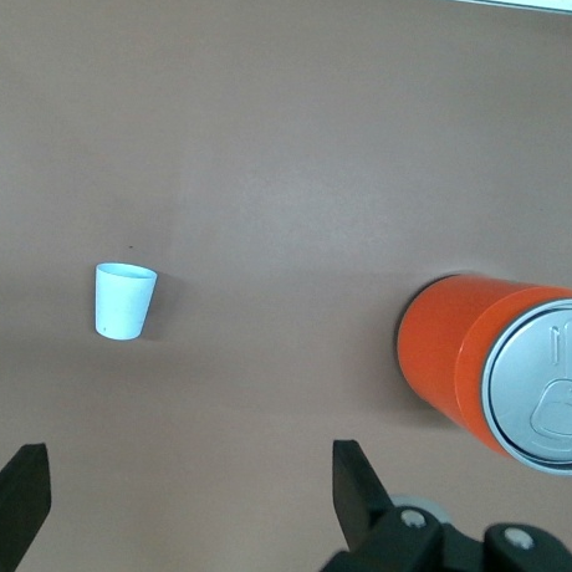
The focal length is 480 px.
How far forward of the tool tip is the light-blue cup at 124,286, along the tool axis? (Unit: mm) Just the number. 414
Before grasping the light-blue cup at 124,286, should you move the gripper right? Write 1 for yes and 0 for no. 0
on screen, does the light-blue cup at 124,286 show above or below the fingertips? above
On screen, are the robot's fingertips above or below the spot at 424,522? above
